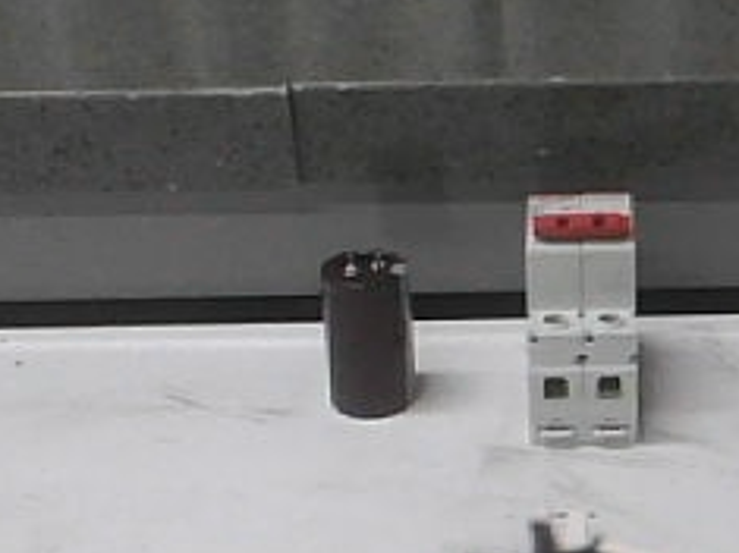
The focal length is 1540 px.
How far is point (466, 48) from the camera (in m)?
0.595
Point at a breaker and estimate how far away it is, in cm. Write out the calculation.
Position in the image: (577, 230)
Edges: (578, 197), (585, 442)
Size in the image = sqrt((585 - 578)^2 + (442 - 197)^2) = 245 px
Actual size ≈ 8.0 cm
Depth = focal length * actual size / size in the image = 1540 * 8.0 / 245 = 50.3 cm
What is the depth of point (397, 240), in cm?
58.8
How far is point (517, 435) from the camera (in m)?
0.514
